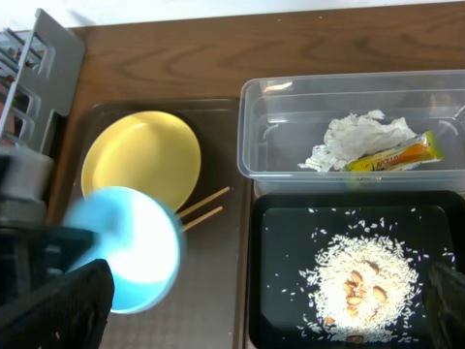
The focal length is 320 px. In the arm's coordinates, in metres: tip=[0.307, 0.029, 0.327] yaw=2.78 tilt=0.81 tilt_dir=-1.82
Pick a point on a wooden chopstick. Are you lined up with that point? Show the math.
Wooden chopstick: at (224, 190)
Where the gripper would land, going straight down: (296, 294)
Offset right in the image ≈ -0.099 m
Offset up in the image ≈ 0.141 m
Image right, in the arm's axes = (cos(yaw), sin(yaw)) = (cos(2.78), sin(2.78)) = (-0.935, 0.354)
Image up, in the arm's axes = (-sin(yaw), cos(yaw)) = (-0.354, -0.935)
Move = offset right × image right + offset up × image up = -0.099 × (-0.935, 0.354) + 0.141 × (-0.354, -0.935) = (0.043, -0.167) m
New position = tip + move = (0.307, 0.029) + (0.043, -0.167) = (0.350, -0.138) m
Length of the move = √(0.043² + (-0.167)²) = 0.172 m
Lined up (within 0.02 m)? 0.172 ≥ 0.02, so no
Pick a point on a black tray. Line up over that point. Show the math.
Black tray: at (433, 227)
Where the gripper would land, going straight down: (296, 294)
Offset right in the image ≈ 0.182 m
Offset up in the image ≈ 0.083 m
Image right, in the arm's axes = (cos(yaw), sin(yaw)) = (cos(2.78), sin(2.78)) = (-0.935, 0.354)
Image up, in the arm's axes = (-sin(yaw), cos(yaw)) = (-0.354, -0.935)
Move = offset right × image right + offset up × image up = 0.182 × (-0.935, 0.354) + 0.083 × (-0.354, -0.935) = (-0.200, -0.013) m
New position = tip + move = (0.307, 0.029) + (-0.200, -0.013) = (0.107, 0.016) m
Length of the move = √((-0.200)² + (-0.013)²) = 0.200 m
Lined up before the move (within 0.02 m)? 0.200 ≥ 0.02, so no
